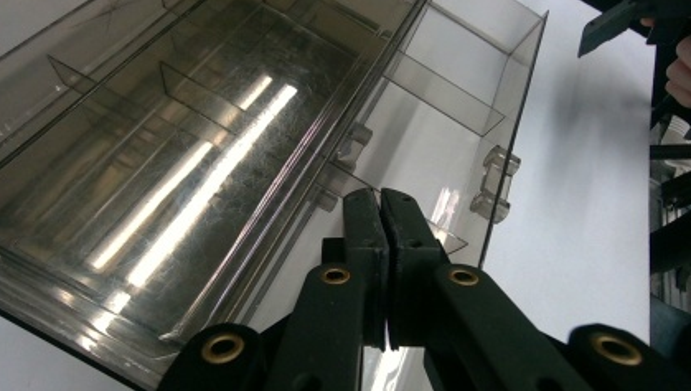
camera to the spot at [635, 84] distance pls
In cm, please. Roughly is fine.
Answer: About 37cm.
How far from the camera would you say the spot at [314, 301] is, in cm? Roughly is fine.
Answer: About 7cm.
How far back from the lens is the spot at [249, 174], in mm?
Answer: About 217mm.
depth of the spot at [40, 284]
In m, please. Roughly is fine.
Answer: About 0.08m.
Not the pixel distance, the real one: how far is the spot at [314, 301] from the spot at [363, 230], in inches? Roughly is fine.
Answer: About 1in.
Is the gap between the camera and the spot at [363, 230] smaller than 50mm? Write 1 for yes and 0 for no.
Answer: 0
